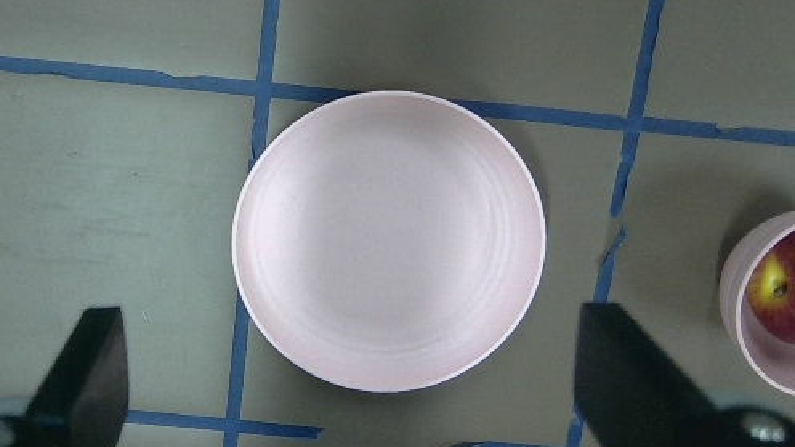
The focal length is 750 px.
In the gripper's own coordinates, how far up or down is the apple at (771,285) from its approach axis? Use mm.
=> down: 119 millimetres
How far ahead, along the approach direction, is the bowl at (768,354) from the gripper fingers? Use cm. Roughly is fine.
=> 30 centimetres
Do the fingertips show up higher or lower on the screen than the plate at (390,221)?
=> lower
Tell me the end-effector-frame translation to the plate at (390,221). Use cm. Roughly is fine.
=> right: 4 centimetres / down: 8 centimetres / forward: 33 centimetres
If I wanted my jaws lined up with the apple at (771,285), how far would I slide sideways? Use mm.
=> right: 290 millimetres
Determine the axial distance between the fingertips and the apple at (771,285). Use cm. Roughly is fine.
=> 31 centimetres
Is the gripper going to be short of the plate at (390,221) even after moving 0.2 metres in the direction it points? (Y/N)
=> Y
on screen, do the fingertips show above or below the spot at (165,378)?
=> above
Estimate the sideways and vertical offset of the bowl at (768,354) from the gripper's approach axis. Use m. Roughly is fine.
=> right: 0.29 metres / down: 0.16 metres
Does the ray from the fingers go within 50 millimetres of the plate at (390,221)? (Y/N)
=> N
